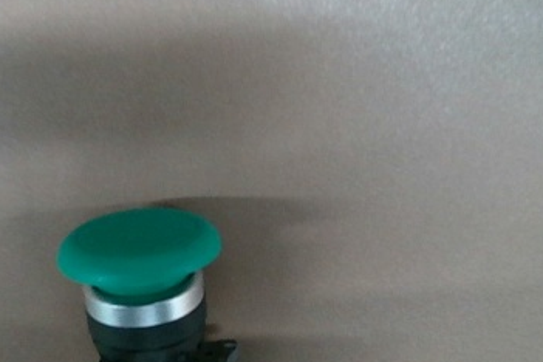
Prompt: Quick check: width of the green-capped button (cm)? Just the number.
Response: 3.8

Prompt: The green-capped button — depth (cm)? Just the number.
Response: 13.7

